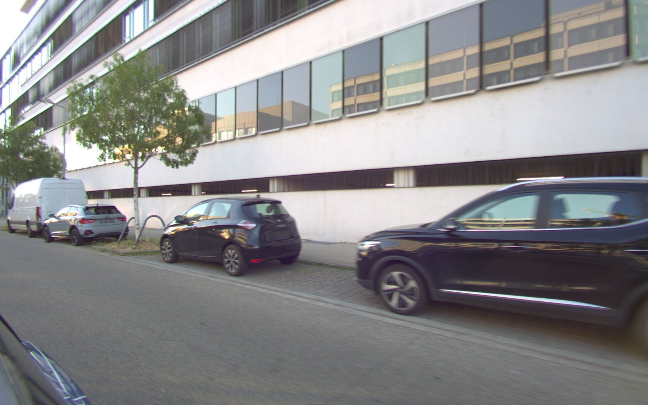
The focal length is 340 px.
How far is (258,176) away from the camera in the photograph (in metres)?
13.5

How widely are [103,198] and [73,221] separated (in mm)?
13309

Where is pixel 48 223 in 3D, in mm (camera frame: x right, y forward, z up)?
(-10378, 12935, -819)

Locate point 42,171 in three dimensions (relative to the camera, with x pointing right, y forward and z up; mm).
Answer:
(-16667, 20272, 1716)

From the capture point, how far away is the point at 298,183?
1414cm

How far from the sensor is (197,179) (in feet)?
52.8

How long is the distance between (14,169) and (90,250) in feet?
44.8

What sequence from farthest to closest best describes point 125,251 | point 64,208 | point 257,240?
point 64,208 > point 125,251 > point 257,240

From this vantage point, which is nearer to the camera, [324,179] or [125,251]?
[125,251]

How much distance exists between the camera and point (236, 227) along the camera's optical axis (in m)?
6.45

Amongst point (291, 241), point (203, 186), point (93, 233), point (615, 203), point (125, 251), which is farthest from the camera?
point (203, 186)

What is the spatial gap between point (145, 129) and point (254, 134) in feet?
13.4

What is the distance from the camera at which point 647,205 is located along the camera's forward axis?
3031 mm

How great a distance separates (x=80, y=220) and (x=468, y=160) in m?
12.7

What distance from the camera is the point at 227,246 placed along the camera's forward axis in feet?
22.9

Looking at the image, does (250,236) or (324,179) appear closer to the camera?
(250,236)

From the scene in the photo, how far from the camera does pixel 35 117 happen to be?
110ft

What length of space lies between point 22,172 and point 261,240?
69.8 ft

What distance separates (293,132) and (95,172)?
18.9 m

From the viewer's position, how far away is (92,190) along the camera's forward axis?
24.4 meters

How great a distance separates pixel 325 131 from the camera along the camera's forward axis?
11.5 metres

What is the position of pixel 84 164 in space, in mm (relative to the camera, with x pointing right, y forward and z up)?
(-18812, 27009, 2835)

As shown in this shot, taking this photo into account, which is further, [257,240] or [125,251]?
[125,251]
